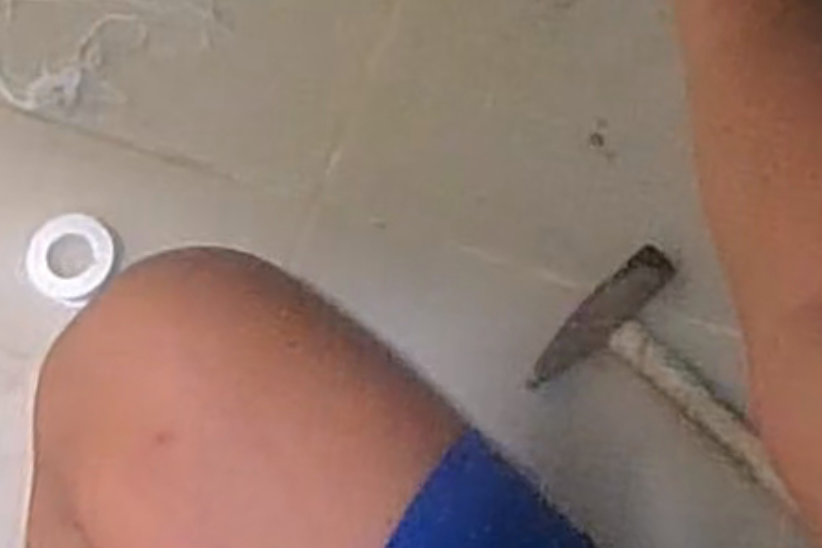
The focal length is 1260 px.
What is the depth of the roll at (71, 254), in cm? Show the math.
Edge pixels: (102, 221), (38, 294)
Real span ≈ 5.4 cm
Apparent span = √((102 - 38)² + (294 - 221)²) = 97 px
Distance = focal length · real span / apparent span = 1260 · 5.4 / 97 = 70.1 cm
